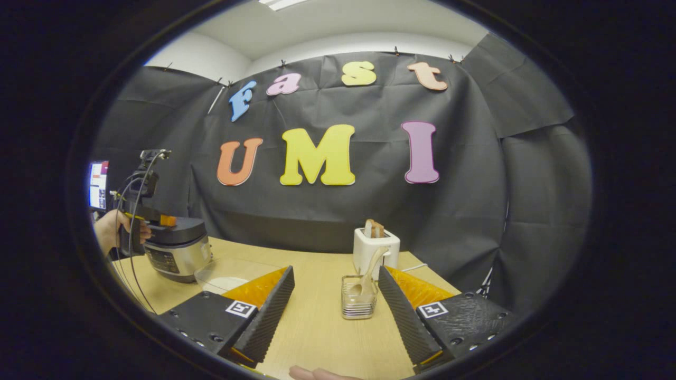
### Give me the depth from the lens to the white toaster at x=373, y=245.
50 cm, roughly.

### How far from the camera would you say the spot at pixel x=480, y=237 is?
59 cm, roughly.

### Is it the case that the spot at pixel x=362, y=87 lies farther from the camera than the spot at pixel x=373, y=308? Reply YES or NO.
YES

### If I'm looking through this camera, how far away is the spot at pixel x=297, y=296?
It's about 42 cm away.

